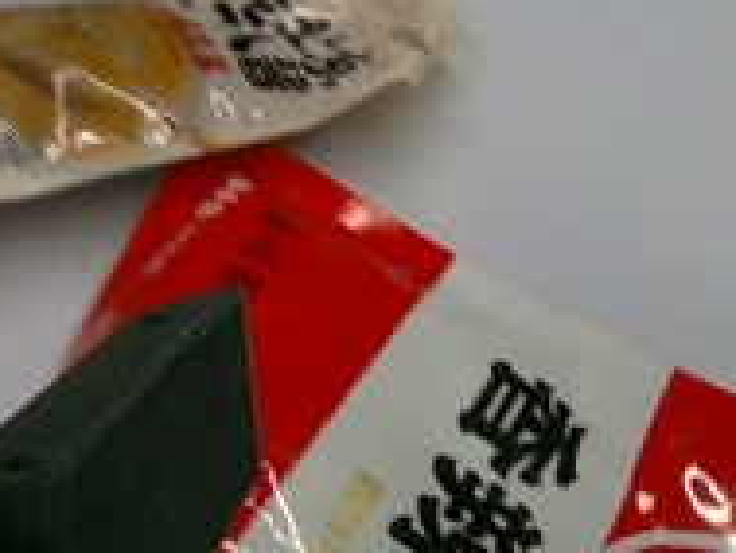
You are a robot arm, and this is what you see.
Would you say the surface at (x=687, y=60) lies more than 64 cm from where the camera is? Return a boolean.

false

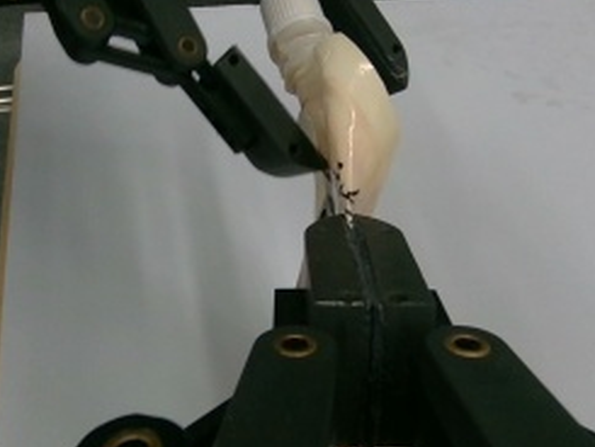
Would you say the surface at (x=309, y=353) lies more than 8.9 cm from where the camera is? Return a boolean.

false

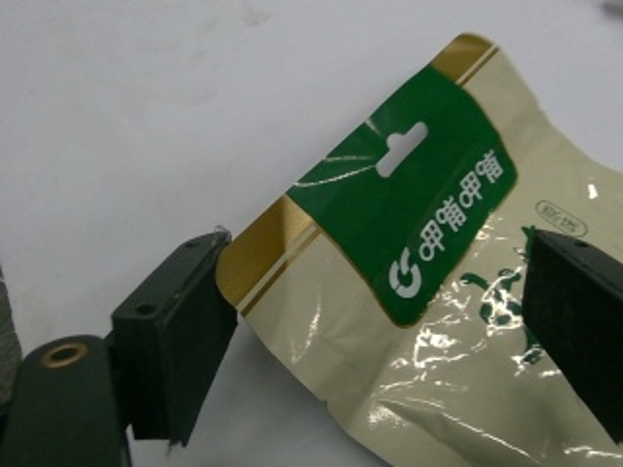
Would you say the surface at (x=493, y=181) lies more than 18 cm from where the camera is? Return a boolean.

false

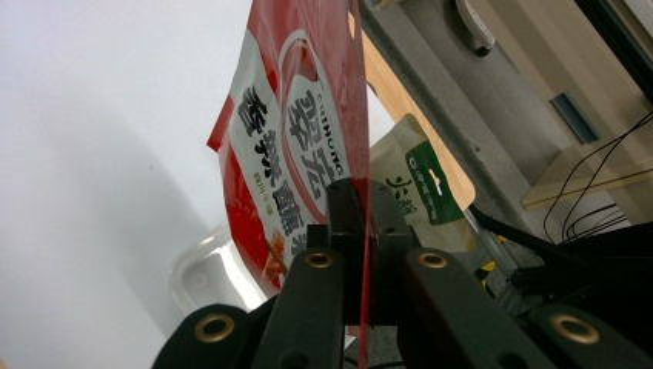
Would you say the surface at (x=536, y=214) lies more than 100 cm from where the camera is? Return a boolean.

true

